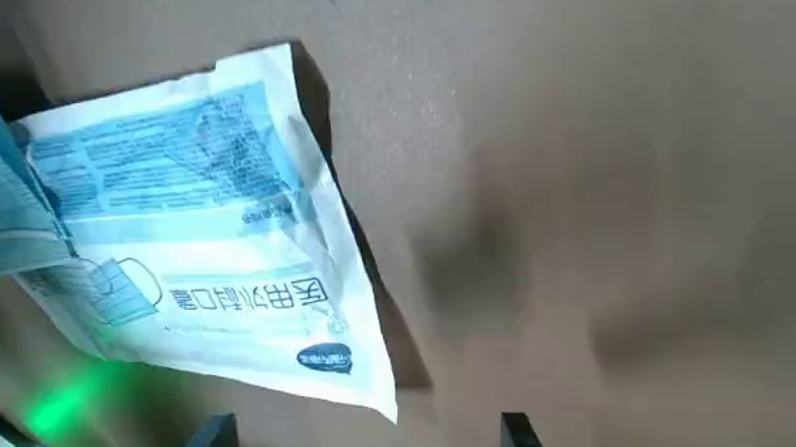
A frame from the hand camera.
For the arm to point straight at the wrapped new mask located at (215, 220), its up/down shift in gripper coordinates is 6 centimetres up.
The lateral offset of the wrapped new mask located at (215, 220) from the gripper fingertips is 6 centimetres to the left.
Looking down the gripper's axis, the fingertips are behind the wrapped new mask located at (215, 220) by 4 centimetres.
